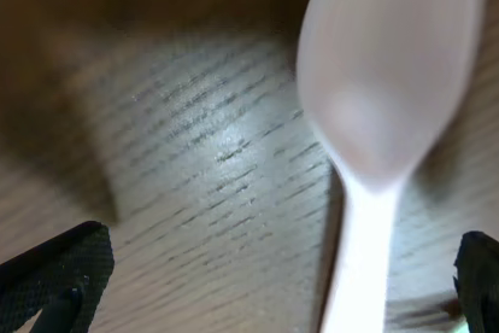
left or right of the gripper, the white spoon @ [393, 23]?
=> Right for the white spoon @ [393, 23].
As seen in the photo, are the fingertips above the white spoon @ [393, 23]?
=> No.
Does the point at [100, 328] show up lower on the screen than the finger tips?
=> Yes.
